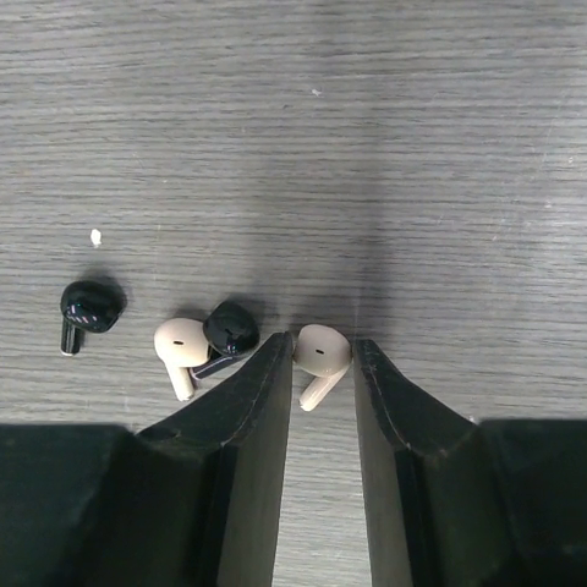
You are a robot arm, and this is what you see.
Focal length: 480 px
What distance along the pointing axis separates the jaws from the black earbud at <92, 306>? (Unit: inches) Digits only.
0.3
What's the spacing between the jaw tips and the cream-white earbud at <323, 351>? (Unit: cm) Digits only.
0.3
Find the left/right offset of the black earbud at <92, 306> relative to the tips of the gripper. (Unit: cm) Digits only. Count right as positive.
-7.0
